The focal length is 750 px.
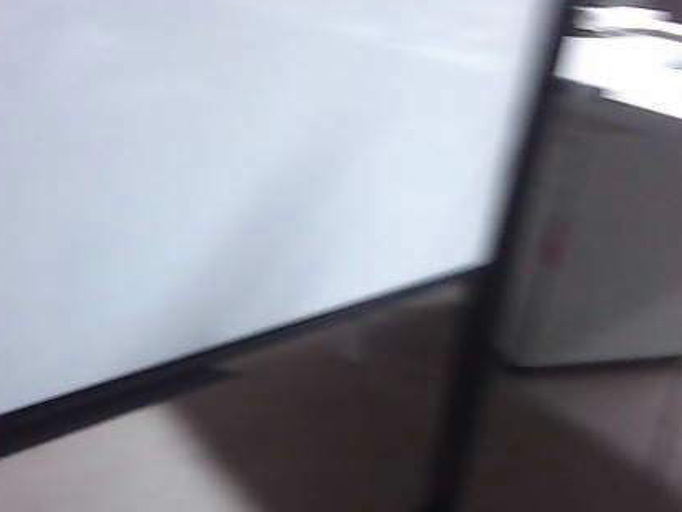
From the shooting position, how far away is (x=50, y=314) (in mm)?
463

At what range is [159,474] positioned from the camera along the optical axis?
4.559 ft

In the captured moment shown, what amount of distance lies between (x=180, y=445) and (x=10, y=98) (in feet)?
3.861

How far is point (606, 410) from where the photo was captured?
1.640m

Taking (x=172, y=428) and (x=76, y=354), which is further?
(x=172, y=428)

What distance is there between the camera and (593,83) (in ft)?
3.798

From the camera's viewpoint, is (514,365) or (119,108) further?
(514,365)

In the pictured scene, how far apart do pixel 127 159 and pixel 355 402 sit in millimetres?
1259

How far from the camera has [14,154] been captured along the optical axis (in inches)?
16.31

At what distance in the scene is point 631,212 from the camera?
1.588 m

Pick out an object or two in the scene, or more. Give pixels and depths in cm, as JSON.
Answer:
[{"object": "whiteboard", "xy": [126, 152], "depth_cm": 45.6}, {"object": "white cabinet", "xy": [620, 251], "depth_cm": 162.6}]

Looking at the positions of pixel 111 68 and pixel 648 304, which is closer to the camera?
pixel 111 68

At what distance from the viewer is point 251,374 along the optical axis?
1.716 metres

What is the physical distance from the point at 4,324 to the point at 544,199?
4.262 feet

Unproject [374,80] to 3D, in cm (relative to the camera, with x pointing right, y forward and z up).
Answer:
(2.4, 56.0, 12.9)

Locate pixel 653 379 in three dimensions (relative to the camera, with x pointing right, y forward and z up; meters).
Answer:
(0.736, 1.764, -0.291)

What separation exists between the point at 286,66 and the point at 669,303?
4.790 ft

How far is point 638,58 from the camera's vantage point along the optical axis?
1.350 metres
